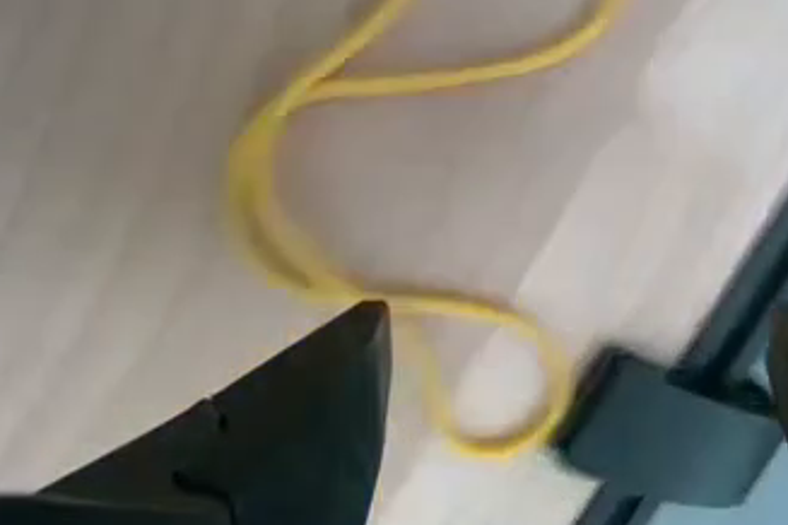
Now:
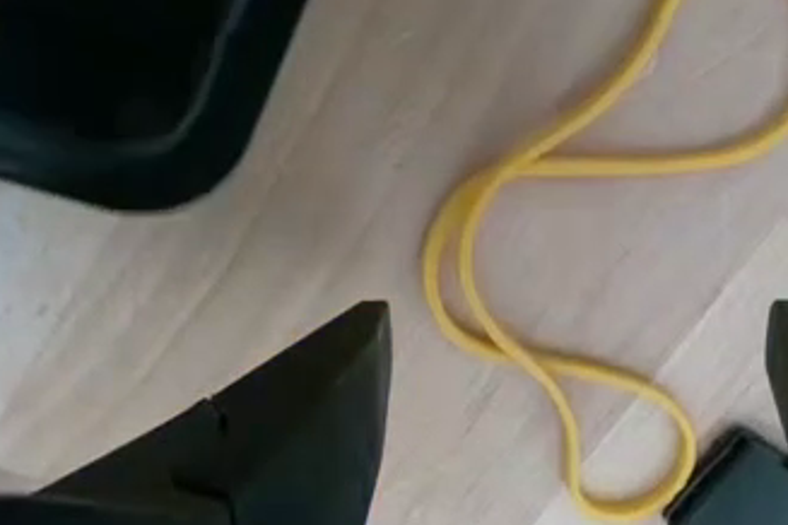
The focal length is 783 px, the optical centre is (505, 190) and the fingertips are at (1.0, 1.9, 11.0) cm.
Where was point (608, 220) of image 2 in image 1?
[425, 139]
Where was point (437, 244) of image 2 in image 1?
[235, 185]
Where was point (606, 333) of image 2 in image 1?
[450, 260]
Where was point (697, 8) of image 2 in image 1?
out of view
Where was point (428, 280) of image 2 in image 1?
[235, 226]
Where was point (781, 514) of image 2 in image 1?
[674, 430]
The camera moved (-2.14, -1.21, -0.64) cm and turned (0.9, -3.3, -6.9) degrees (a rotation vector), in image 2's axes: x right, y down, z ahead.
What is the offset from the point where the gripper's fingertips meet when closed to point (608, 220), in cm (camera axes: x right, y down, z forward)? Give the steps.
Same point in image 1: (425, 139)
Lens distortion: small
With the camera's turn undone = (425, 139) rotated by (-0.9, 3.3, 6.9) degrees = (476, 145)
Parallax in x = 476 - 608 = -132 px
Pixels from centre = 476 - 505 = -29 px
Depth = (focal length * move right - pixels from centre * move ahead) / parallax = (783 * (-2.14) - (-29) * (-0.64)) / (-132) = (-1675.62 - 18.56) / (-132) = -1694.18 / (-132) = 12.8 cm
Right of the camera = (x - centre x) * depth / focal length = (608 - 505) * 12.8 / 783 = 1.7 cm
Down from the camera = (y - centre y) * depth / focal length = (220 - 190) * 12.8 / 783 = 0.5 cm
From the fingertips = (right, down, depth) - fingertips = (1.7, 0.5, 12.8) - (1.0, 1.9, 11.0) = (0.7, -1.4, 1.8) cm
Between the fingers? no
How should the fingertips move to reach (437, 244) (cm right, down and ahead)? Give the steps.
Same point in image 1: (235, 185)
Lens distortion: small
With the camera's turn undone = (235, 185) rotated by (-0.9, 3.3, 6.9) degrees = (286, 168)
Parallax in x = 286 - 437 = -151 px
Pixels from centre = 286 - 505 = -219 px
Depth = (focal length * move right - pixels from centre * move ahead) / parallax = (783 * (-2.14) - (-219) * (-0.64)) / (-151) = (-1675.62 - 140.16) / (-151) = -1815.78 / (-151) = 12.0 cm
Right of the camera = (x - centre x) * depth / focal length = (437 - 505) * 12.0 / 783 = -1.0 cm
Down from the camera = (y - centre y) * depth / focal length = (244 - 190) * 12.0 / 783 = 0.8 cm
From the fingertips = (right, down, depth) - fingertips = (-1.0, 0.8, 12.0) - (1.0, 1.9, 11.0) = (-2.0, -1.1, 1.0) cm
Between the fingers? maybe
